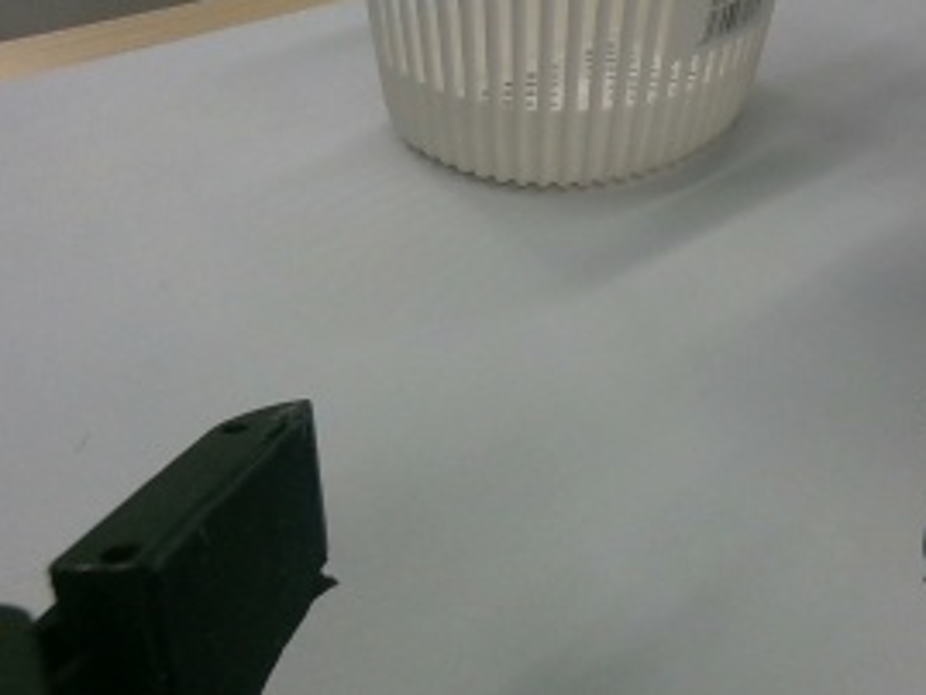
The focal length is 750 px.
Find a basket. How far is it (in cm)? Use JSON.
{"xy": [569, 67], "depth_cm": 22.9}
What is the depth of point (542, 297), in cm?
22.6
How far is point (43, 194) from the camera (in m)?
0.250
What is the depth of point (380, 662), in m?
0.147
